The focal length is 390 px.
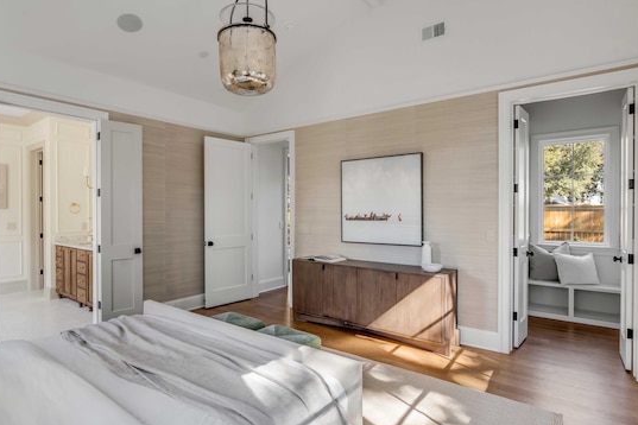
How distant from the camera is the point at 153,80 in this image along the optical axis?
15.2ft

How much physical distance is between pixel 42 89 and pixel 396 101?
12.0 feet

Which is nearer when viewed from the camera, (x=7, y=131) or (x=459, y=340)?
(x=459, y=340)

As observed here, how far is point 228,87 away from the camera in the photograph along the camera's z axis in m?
2.13

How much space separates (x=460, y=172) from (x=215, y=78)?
126 inches

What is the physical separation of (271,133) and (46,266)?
13.6ft

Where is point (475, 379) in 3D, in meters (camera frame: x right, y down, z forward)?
(1.23, 1.32, 3.07)

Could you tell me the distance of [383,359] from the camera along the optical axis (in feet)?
11.4

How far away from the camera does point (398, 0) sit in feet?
13.7

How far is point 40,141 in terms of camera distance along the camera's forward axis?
6.02 meters

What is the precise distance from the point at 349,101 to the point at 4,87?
352cm

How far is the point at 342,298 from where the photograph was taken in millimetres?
4228

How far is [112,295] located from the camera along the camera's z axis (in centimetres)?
418

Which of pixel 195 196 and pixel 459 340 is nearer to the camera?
pixel 459 340

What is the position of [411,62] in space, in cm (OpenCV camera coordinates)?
(99, -162, 419)

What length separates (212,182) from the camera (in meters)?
5.27

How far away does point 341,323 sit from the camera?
14.0ft

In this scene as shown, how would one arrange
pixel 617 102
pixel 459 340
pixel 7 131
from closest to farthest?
pixel 459 340
pixel 617 102
pixel 7 131

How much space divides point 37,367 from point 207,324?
0.84 meters

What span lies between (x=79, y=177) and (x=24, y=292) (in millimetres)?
2090

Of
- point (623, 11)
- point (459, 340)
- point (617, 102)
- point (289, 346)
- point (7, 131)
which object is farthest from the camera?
point (7, 131)

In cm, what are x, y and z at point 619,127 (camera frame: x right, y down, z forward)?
(364, -103, 478)
